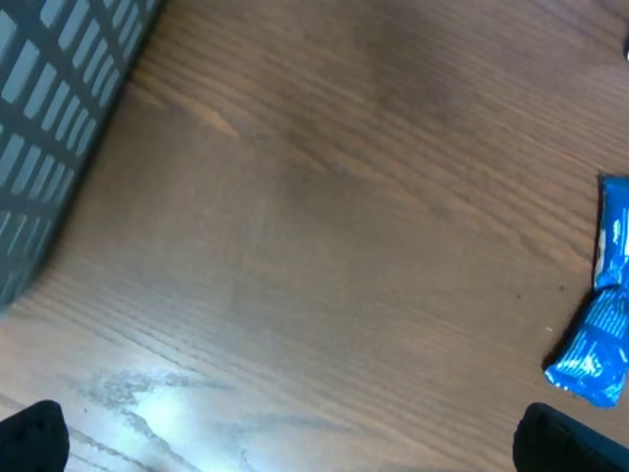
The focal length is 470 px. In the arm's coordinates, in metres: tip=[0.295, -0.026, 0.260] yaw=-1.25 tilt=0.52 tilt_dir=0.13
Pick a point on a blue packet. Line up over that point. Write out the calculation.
Blue packet: pixel (625, 311)
Spot straight below the gripper: (247, 323)
Gap right in the picture ≈ 0.295 m
Gap up in the picture ≈ 0.012 m
Picture right, in the arm's axes = (cos(yaw), sin(yaw)) = (cos(-1.25), sin(-1.25)) = (0.315, -0.949)
Picture up, in the arm's axes = (-sin(yaw), cos(yaw)) = (0.949, 0.315)
Move = gap right × picture right + gap up × picture up = 0.295 × (0.315, -0.949) + 0.012 × (0.949, 0.315) = (0.104, -0.276) m
Target = tip + move = (0.295, -0.026) + (0.104, -0.276) = (0.399, -0.302) m
Distance to move = √(0.104² + (-0.276)²) = 0.295 m
Lined up before the move (within 0.02 m)? 0.295 ≥ 0.02, so no
